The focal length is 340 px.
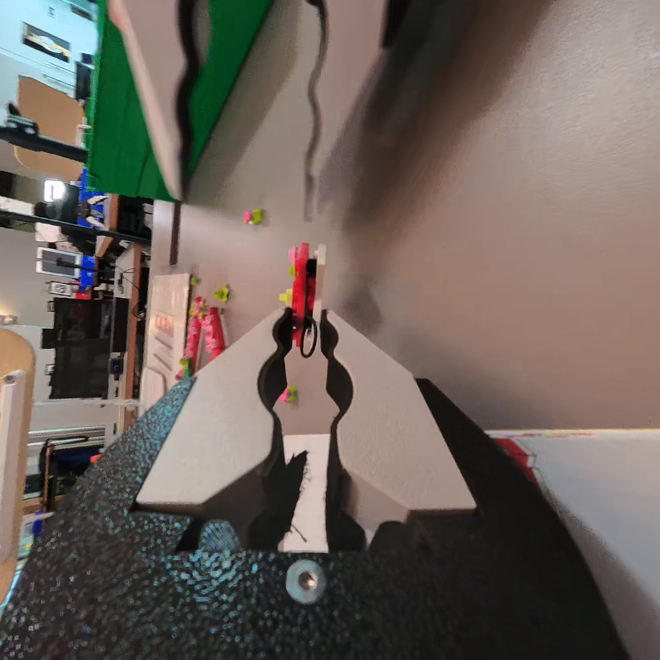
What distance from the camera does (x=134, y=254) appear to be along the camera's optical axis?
4.832 ft

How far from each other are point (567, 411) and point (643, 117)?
0.242 feet

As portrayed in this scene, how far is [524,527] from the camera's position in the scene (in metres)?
0.062

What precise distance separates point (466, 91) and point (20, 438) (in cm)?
54.3

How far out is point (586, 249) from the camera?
0.096 m

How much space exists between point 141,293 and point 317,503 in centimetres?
170.3

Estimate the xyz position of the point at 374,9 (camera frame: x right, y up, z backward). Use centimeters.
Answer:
(1.3, 10.2, -11.6)

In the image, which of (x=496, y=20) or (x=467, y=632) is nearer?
(x=467, y=632)

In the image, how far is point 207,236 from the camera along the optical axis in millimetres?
339

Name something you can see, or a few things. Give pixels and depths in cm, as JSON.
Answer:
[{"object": "green bin", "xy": [126, 118], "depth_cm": 30.8}, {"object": "instruction booklet", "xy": [597, 510], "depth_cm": 8.7}]

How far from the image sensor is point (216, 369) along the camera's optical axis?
0.312 ft

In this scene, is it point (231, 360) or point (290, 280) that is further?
point (290, 280)

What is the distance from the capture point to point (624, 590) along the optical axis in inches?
3.20

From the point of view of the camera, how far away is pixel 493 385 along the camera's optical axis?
111 mm

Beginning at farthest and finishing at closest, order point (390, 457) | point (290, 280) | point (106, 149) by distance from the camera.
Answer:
1. point (106, 149)
2. point (290, 280)
3. point (390, 457)

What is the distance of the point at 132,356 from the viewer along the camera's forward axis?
147.1 cm

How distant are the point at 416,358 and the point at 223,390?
7.7cm

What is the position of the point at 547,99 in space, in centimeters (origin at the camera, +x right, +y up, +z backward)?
(6.2, 6.6, -10.8)
